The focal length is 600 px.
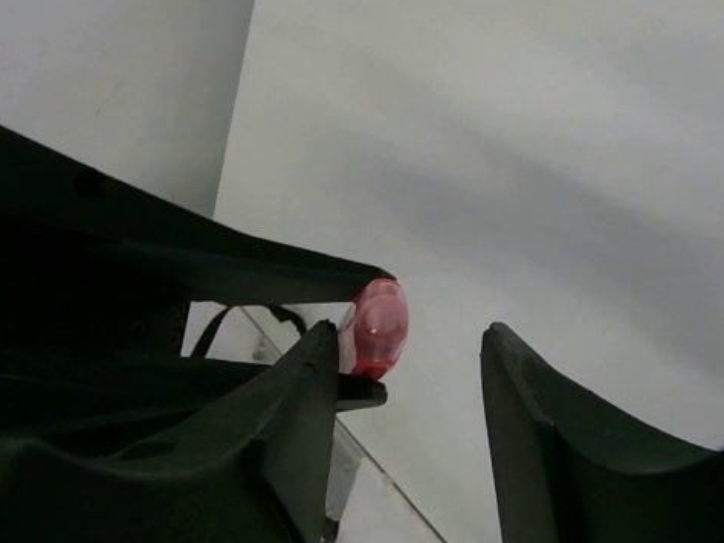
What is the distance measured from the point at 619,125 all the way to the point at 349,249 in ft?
0.93

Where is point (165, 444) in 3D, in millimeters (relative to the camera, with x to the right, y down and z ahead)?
(-24, 22, 79)

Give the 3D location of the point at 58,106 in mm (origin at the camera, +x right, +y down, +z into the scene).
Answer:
(-339, -187, 699)

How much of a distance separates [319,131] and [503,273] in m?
0.26

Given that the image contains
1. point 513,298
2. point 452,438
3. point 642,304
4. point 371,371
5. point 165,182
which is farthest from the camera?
point 165,182

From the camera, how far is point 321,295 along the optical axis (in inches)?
6.75

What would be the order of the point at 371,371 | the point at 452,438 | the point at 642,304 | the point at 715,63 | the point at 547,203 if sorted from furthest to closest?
1. the point at 452,438
2. the point at 547,203
3. the point at 642,304
4. the point at 715,63
5. the point at 371,371

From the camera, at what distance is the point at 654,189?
33.5cm

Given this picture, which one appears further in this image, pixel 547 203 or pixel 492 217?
pixel 492 217

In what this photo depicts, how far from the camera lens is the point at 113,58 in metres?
0.70

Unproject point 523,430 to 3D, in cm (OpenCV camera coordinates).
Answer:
(2.4, 2.3, 8.7)

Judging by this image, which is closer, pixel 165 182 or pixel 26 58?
pixel 26 58

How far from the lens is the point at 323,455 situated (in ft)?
0.38

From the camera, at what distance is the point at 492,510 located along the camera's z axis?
45.1 centimetres

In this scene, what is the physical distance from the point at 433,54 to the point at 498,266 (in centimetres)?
17.8

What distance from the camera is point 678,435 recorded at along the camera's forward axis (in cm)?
33.5

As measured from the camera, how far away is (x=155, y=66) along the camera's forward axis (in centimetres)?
73.0

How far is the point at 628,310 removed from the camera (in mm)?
354

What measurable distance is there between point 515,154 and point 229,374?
317 millimetres

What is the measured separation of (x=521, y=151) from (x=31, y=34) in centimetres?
54.0

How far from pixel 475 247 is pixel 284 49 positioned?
1.086 feet

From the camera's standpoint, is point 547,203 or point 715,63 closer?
point 715,63

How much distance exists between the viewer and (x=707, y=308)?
317 millimetres
